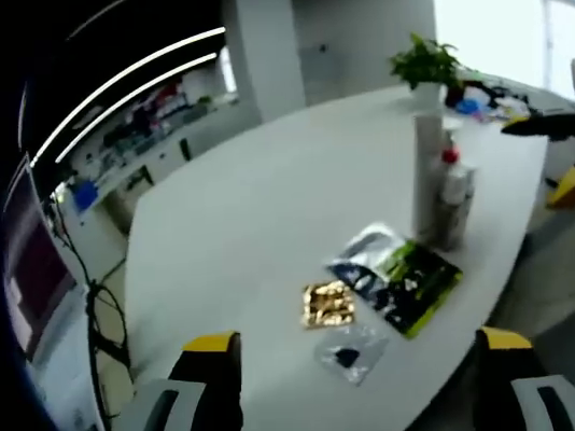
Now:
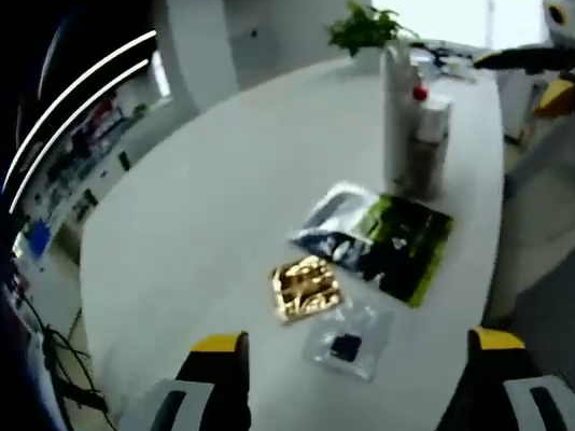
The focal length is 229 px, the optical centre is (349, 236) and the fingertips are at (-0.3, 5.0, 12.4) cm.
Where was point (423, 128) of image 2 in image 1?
[446, 191]
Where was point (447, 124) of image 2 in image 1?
[470, 187]
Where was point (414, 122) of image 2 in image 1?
[439, 185]
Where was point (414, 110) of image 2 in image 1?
[440, 174]
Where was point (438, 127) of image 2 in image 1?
[460, 192]
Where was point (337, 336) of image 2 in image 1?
[342, 347]
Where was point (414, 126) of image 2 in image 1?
[439, 188]
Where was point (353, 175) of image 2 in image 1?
[388, 215]
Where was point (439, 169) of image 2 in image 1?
[461, 225]
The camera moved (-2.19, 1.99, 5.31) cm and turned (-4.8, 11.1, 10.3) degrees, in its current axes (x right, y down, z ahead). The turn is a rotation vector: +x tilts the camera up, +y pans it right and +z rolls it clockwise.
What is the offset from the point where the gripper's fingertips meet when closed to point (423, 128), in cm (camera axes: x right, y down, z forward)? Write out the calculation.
In image 1: (446, 191)
Lens distortion: large, but it has little effect on this depth
Corrected for the turn = (446, 191) rotated by (4.8, -11.1, -10.3) degrees = (388, 162)
Parallax in x = 388 - 423 = -35 px
Pixels from centre = 388 - 349 = 39 px
Depth = (focal length * move right - pixels from centre * move ahead) / parallax = (229 * (-2.19) - 39 * 5.31) / (-35) = (-501.51 - 207.09) / (-35) = -708.6 / (-35) = 20.2 cm
Right of the camera: about 7.4 cm
Down from the camera: about -10.6 cm
From the fingertips = (right, down, depth) - fingertips = (7.4, -10.6, 20.2) - (-0.3, 5.0, 12.4) = (7.7, -15.6, 7.8) cm
If I closed now, would that point be between the fingertips? no
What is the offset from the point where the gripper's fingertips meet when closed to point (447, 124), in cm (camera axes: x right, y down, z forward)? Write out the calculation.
In image 1: (470, 187)
Lens distortion: large, but it has little effect on this depth
Corrected for the turn = (470, 187) rotated by (4.8, -11.1, -10.3) degrees = (409, 155)
Parallax in x = 409 - 447 = -38 px
Pixels from centre = 409 - 349 = 60 px
Depth = (focal length * move right - pixels from centre * move ahead) / parallax = (229 * (-2.19) - 60 * 5.31) / (-38) = (-501.51 - 318.6) / (-38) = -820.11 / (-38) = 21.6 cm
Right of the camera: about 10.8 cm
Down from the camera: about -12.4 cm
From the fingertips = (right, down, depth) - fingertips = (10.8, -12.4, 21.6) - (-0.3, 5.0, 12.4) = (11.1, -17.4, 9.2) cm
If I closed now, would that point be between the fingertips? no
